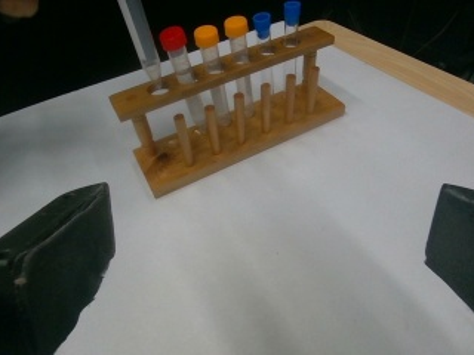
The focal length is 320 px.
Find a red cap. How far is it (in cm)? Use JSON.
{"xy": [172, 37], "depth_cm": 26.5}
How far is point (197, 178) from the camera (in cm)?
33.0
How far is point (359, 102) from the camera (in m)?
0.401
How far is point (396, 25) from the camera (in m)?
1.373
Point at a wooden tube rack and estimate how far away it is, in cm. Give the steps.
Pixel: (178, 159)
Edge pixels: (141, 143), (317, 68)
Size in the image = sqrt((317 - 141)^2 + (143 - 68)^2) = 191 px
Actual size ≈ 19.4 cm
Depth = focal length * actual size / size in the image = 320 * 19.4 / 191 = 32.5 cm
